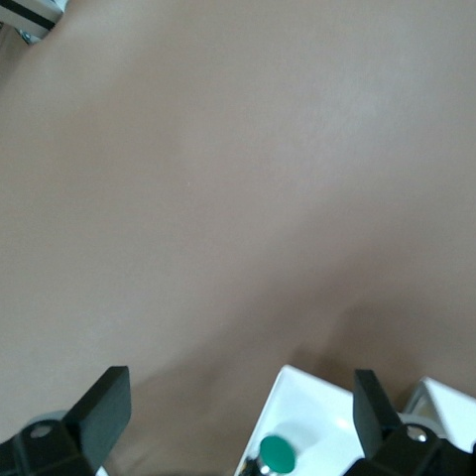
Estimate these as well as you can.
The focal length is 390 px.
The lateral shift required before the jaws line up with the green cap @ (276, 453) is 18 millimetres right.
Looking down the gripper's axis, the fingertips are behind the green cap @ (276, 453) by 180 millimetres.
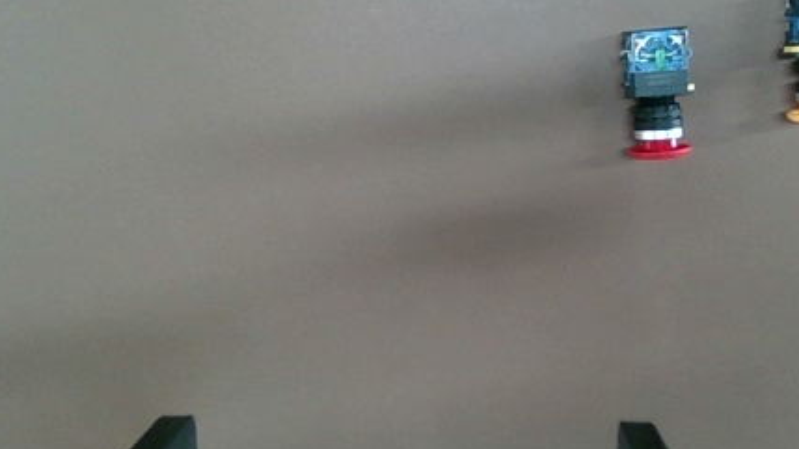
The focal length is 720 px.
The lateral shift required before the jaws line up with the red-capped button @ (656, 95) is 131 millimetres right.
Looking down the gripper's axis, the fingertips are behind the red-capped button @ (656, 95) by 281 millimetres.
